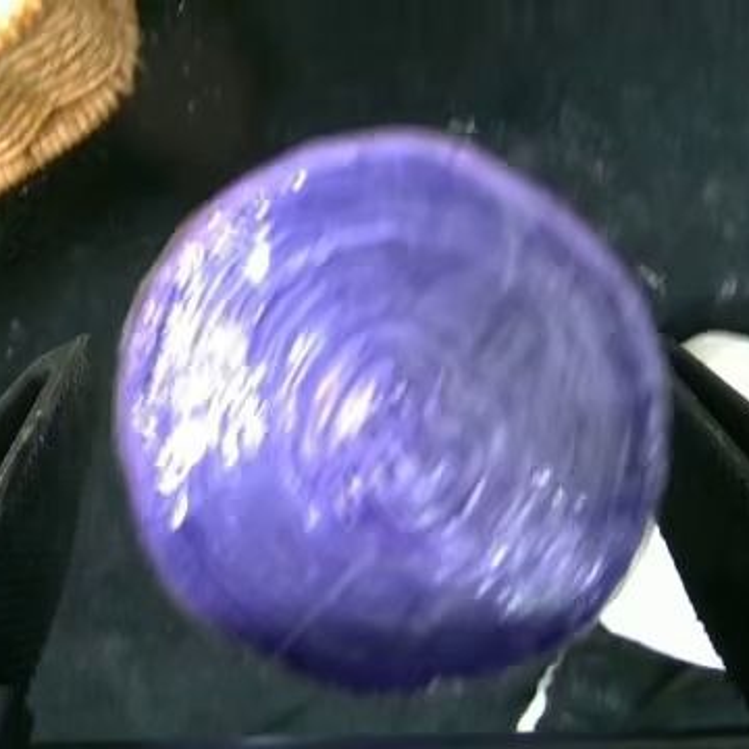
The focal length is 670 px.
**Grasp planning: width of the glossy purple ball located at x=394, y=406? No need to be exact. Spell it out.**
six centimetres

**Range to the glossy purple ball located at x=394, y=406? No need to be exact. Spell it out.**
seven centimetres

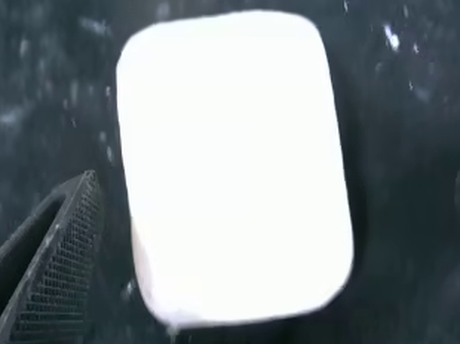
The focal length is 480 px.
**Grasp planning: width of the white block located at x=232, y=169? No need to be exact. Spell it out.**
six centimetres

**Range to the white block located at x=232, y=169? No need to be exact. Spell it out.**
thirteen centimetres

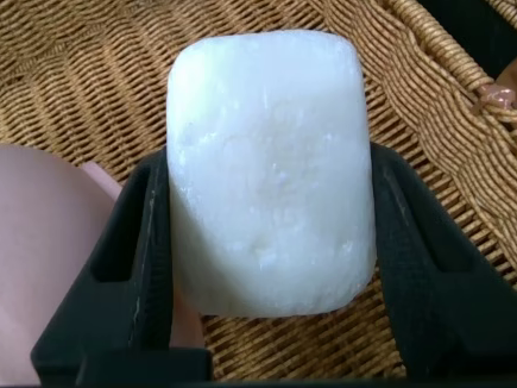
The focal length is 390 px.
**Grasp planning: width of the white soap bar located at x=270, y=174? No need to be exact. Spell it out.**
six centimetres

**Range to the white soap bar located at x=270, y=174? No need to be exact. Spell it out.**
eleven centimetres

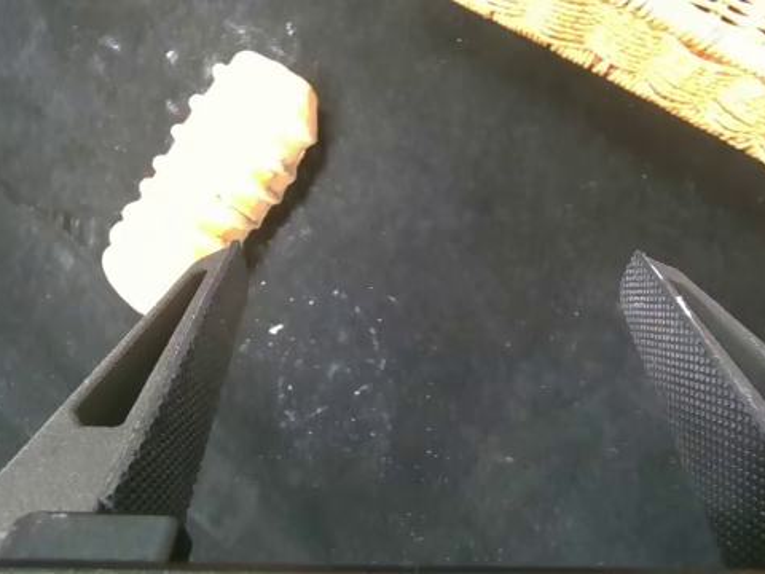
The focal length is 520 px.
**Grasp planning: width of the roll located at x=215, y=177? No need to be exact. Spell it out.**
seven centimetres

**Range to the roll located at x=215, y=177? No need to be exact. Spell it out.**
twenty-six centimetres

